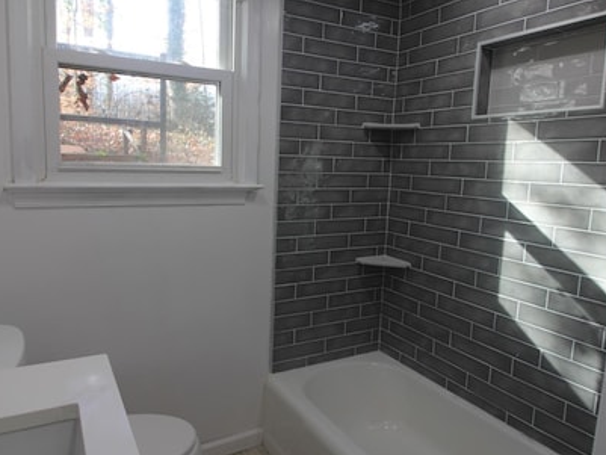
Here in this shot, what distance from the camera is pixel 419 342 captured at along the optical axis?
240 centimetres

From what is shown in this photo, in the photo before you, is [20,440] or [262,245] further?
[262,245]

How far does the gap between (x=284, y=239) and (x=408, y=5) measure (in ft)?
4.63

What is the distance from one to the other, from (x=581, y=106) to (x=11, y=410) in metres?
2.02

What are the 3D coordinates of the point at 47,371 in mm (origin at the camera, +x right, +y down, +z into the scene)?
(-616, 345, 1026)

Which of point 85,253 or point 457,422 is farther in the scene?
point 457,422

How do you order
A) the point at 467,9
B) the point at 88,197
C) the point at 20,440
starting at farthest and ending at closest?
the point at 467,9 → the point at 88,197 → the point at 20,440

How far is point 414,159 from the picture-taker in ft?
7.75

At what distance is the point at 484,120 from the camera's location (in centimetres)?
200

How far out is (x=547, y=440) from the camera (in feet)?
6.02

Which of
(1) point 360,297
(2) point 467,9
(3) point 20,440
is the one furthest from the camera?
(1) point 360,297

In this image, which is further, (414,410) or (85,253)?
(414,410)

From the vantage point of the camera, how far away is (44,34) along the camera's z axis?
1.63 meters

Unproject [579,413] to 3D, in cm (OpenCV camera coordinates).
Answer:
(104, 70, 172)

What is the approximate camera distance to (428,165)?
7.49 ft

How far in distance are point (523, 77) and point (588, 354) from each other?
1.14m

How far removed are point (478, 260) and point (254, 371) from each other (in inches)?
48.3

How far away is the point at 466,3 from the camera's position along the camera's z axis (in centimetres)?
205

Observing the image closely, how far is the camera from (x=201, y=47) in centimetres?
198

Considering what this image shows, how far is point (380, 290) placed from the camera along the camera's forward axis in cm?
260

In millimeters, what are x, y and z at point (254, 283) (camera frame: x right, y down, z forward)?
(-248, 279, 2190)

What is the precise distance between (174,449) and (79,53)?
1.53m

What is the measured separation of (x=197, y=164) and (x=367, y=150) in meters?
0.94
